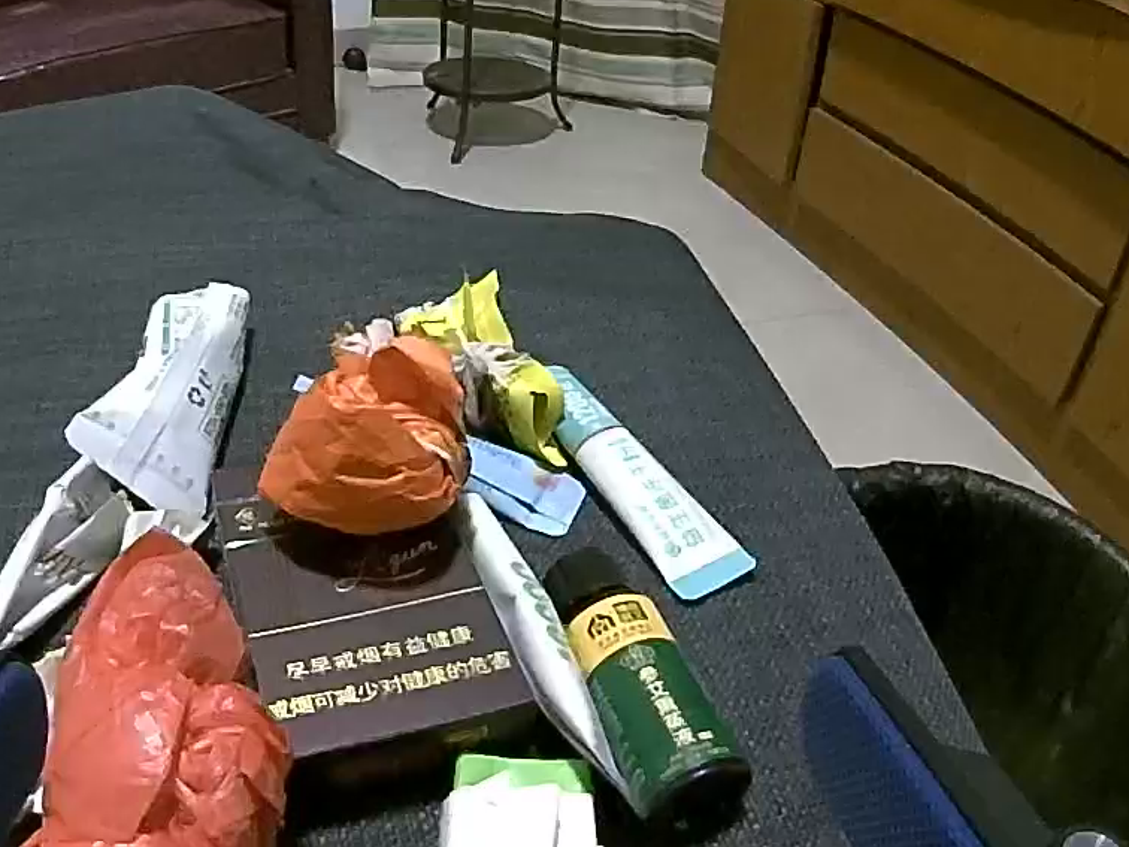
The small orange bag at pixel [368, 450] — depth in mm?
185

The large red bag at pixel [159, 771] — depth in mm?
134

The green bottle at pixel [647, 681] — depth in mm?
177

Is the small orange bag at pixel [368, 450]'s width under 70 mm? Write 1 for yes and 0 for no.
1

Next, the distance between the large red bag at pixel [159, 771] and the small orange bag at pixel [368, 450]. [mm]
77

